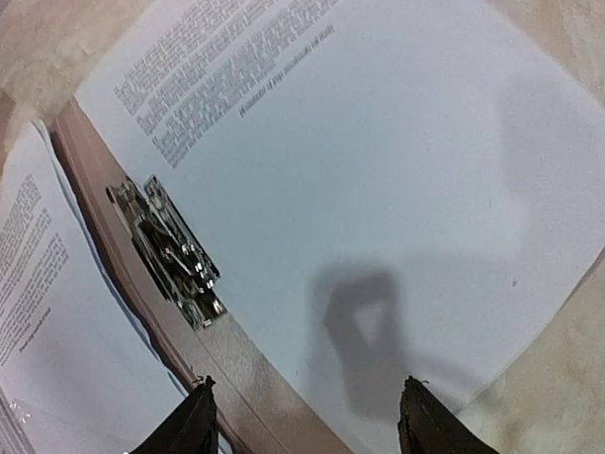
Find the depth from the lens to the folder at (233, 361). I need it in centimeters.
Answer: 16
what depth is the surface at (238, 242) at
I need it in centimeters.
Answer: 16
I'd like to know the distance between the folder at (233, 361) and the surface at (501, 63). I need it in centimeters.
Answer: 21
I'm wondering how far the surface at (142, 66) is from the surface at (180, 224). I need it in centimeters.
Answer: 12
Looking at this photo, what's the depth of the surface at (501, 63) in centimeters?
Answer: 14
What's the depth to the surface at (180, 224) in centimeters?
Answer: 17
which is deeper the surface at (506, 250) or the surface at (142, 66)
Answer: surface at (142, 66)
